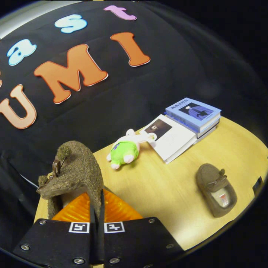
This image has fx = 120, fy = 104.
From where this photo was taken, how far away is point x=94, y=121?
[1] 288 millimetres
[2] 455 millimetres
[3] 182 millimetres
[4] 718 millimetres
[4]
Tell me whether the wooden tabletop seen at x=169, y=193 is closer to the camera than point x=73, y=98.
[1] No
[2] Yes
[2]
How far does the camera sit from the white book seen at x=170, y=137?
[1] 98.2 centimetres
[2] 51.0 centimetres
[2]
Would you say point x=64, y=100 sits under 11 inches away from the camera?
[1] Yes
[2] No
[2]
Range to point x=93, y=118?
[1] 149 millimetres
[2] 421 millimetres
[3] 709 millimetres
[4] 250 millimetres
[3]
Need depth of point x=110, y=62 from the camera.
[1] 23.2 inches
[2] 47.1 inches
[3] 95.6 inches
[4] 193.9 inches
[1]
